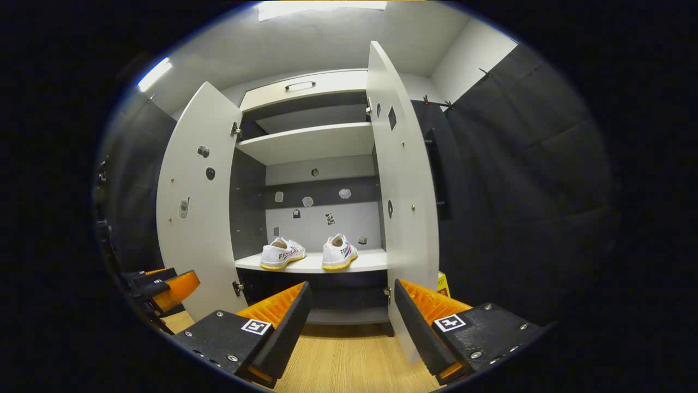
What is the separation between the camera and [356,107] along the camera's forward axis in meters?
0.609

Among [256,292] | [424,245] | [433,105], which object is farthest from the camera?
[433,105]

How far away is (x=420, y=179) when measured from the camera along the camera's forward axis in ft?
0.617

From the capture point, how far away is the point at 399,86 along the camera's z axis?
209mm

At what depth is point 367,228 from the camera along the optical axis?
0.714 meters

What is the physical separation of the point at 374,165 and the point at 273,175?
0.469 m

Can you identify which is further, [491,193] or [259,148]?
[491,193]

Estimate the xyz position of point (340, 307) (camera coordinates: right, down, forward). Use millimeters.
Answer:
(-33, 403, 482)

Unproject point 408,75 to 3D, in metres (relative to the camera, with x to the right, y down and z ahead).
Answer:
(0.693, -1.676, 1.449)

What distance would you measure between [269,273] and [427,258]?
71.3 centimetres

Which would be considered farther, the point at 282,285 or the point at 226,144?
the point at 282,285

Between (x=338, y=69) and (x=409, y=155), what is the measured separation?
1.985 feet

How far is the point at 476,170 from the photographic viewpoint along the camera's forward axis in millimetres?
781

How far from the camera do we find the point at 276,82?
50.4cm

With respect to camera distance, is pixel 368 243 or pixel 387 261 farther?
pixel 368 243

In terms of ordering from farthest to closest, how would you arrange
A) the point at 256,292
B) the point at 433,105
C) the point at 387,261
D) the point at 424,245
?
the point at 433,105 > the point at 256,292 > the point at 387,261 > the point at 424,245

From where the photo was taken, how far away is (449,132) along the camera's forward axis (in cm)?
88.5

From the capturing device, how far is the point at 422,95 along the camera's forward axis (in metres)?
1.388

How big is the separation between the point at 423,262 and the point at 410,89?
1.962 metres

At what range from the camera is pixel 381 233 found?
65.5 centimetres

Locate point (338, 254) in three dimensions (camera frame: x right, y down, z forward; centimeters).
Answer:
(-2.8, 14.3, 39.5)

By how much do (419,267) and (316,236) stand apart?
0.578 meters

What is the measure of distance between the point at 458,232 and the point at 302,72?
2294 millimetres
